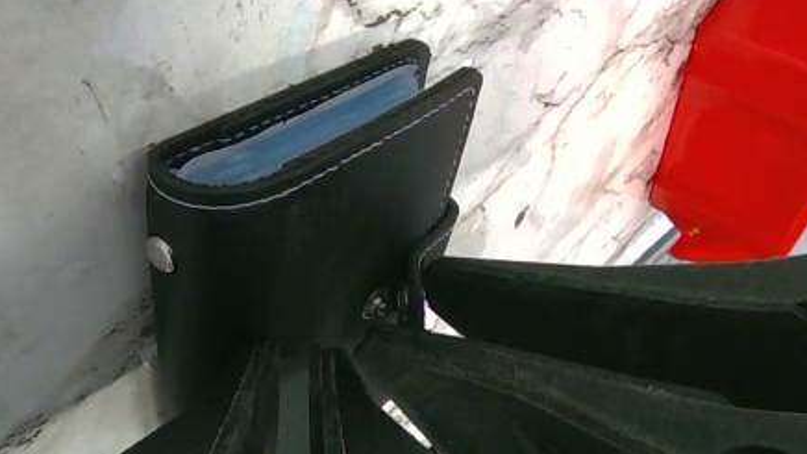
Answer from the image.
How far are the fingers' ends from the red bin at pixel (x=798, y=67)?
A) 756 millimetres
B) 378 millimetres
C) 535 millimetres
D) 268 millimetres
D) 268 millimetres
Gripper pointing at the card holder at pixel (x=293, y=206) with under 30 millimetres of offset from its axis?
A) Yes
B) No
B) No
Report the depth value at the card holder.
A) 71 millimetres
B) 119 millimetres
B) 119 millimetres
